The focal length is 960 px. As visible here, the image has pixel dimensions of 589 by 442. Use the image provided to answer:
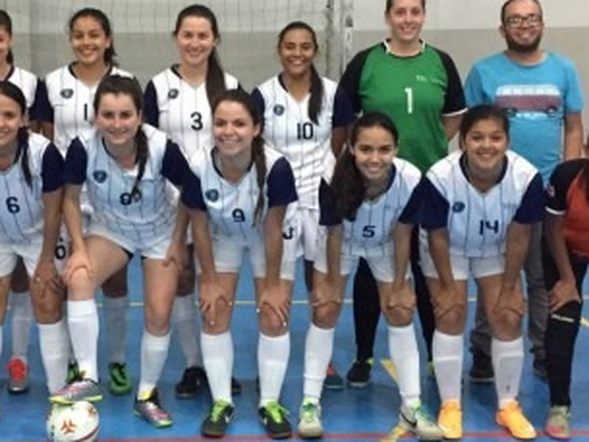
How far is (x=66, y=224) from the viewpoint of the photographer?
14.2 feet

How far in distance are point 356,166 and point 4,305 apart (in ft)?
5.65

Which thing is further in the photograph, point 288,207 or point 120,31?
point 120,31

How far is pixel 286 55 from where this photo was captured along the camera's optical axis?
446 cm

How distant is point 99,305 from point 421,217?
2.99 m

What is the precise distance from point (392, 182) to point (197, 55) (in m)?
1.09

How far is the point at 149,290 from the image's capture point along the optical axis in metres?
4.40

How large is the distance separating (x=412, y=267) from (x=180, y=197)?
1.24 metres

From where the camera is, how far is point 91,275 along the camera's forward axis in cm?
429

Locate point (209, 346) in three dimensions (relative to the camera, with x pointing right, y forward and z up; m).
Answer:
(-0.39, 4.39, -0.57)

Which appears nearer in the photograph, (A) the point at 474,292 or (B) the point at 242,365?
(B) the point at 242,365

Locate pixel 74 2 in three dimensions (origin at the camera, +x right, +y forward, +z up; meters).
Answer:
(-2.10, 8.91, 2.08)

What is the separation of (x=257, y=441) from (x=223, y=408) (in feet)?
0.76

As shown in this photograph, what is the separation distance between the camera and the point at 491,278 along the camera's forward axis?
14.5ft

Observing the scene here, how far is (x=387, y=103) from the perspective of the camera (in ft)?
15.4

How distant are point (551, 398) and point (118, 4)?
604 centimetres

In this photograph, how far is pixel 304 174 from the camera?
4.60 metres

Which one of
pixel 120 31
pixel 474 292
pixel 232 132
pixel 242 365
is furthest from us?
pixel 120 31

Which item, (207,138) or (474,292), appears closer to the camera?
(207,138)

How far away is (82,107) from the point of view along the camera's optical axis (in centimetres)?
457

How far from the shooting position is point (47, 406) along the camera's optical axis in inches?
180

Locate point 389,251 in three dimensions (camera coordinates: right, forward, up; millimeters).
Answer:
(418, 4383, -136)

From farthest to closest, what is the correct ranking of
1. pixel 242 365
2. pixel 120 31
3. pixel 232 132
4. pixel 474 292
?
pixel 120 31 → pixel 474 292 → pixel 242 365 → pixel 232 132
